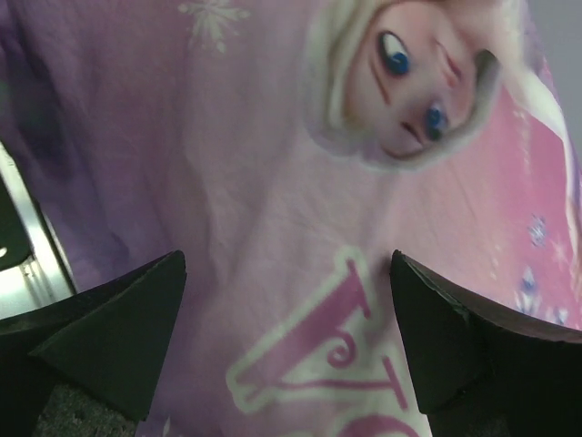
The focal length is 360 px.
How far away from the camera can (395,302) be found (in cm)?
14.2

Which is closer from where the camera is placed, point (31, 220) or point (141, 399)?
point (141, 399)

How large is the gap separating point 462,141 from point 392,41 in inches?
2.10

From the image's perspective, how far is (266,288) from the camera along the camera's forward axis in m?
0.15

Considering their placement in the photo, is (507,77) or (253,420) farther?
(507,77)

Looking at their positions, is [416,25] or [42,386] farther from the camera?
[416,25]

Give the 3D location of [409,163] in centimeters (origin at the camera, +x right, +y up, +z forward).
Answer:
(4.7, 2.3, 15.2)

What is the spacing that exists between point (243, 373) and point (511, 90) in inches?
7.24

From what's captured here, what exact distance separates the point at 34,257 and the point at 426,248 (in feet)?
0.73

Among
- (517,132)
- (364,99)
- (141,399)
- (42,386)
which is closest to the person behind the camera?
(42,386)

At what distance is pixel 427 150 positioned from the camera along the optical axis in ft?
0.50

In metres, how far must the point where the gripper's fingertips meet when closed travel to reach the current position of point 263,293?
0.02

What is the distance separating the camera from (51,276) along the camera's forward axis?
0.711ft

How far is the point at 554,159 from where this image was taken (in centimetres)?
18.5

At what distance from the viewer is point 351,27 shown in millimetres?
147

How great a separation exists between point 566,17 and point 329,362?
675 mm

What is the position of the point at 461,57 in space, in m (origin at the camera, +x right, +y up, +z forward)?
(0.075, 0.073, 0.162)

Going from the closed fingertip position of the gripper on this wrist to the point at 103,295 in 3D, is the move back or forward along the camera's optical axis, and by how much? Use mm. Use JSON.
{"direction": "back", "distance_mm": 53}

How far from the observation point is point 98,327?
8.7 cm

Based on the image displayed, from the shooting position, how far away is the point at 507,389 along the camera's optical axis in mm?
64

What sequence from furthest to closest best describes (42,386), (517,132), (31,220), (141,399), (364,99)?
(31,220) → (517,132) → (364,99) → (141,399) → (42,386)

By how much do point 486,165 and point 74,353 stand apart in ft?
0.55

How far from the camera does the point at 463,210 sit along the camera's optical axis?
156 mm

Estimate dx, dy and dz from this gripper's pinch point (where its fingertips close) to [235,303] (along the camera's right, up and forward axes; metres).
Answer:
(-0.022, -0.019, 0.003)

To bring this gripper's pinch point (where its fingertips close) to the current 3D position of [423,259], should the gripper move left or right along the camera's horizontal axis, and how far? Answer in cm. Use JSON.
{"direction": "right", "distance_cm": 5.8}

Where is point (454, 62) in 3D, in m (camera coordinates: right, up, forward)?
(0.070, 0.070, 0.160)

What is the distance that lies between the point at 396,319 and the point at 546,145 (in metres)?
0.12
